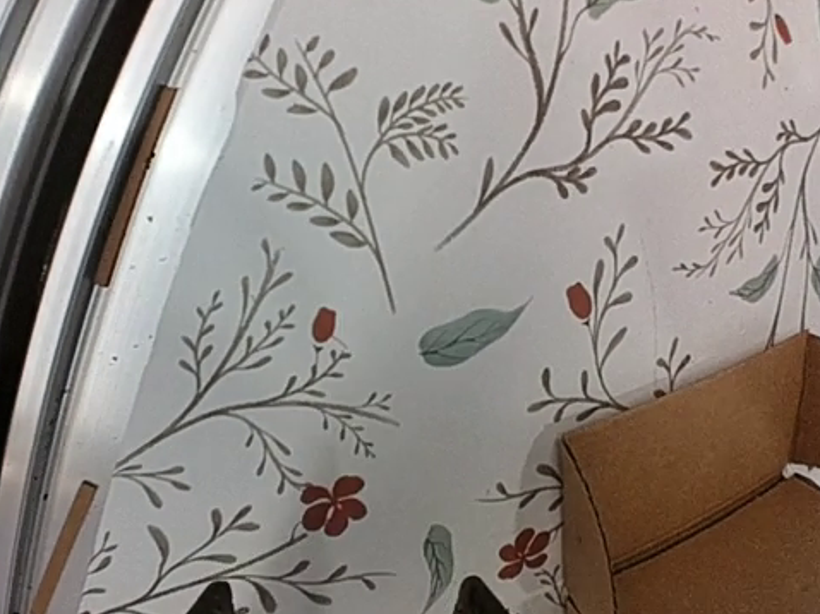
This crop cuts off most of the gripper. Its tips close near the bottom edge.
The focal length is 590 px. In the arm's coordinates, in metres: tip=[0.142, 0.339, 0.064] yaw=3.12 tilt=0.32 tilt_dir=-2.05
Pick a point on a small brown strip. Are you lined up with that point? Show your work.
Small brown strip: pixel (81, 506)
Going straight down, the gripper lands at: (310, 478)
Offset right in the picture ≈ -0.064 m
Offset up in the picture ≈ -0.009 m
Picture right, in the arm's axes = (cos(yaw), sin(yaw)) = (cos(3.12), sin(3.12)) = (-1.000, 0.022)
Picture up, in the arm's axes = (-sin(yaw), cos(yaw)) = (-0.022, -1.000)
Move = offset right × picture right + offset up × picture up = -0.064 × (-1.000, 0.022) + (-0.009) × (-0.022, -1.000) = (0.064, 0.008) m
Target = tip + move = (0.142, 0.339) + (0.064, 0.008) = (0.206, 0.347) m
Distance to move = √(0.064² + 0.008²) = 0.064 m
Lined up (within 0.02 m)? 0.064 ≥ 0.02, so no
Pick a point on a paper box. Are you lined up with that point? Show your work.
Paper box: pixel (724, 582)
Going straight down, the gripper lands at: (310, 478)
Offset right in the picture ≈ 0.123 m
Offset up in the picture ≈ -0.042 m
Picture right, in the arm's axes = (cos(yaw), sin(yaw)) = (cos(3.12), sin(3.12)) = (-1.000, 0.022)
Picture up, in the arm's axes = (-sin(yaw), cos(yaw)) = (-0.022, -1.000)
Move = offset right × picture right + offset up × picture up = 0.123 × (-1.000, 0.022) + (-0.042) × (-0.022, -1.000) = (-0.122, 0.045) m
Target = tip + move = (0.142, 0.339) + (-0.122, 0.045) = (0.020, 0.384) m
Distance to move = √((-0.122)² + 0.045²) = 0.130 m
Lined up (within 0.02 m)? 0.130 ≥ 0.02, so no
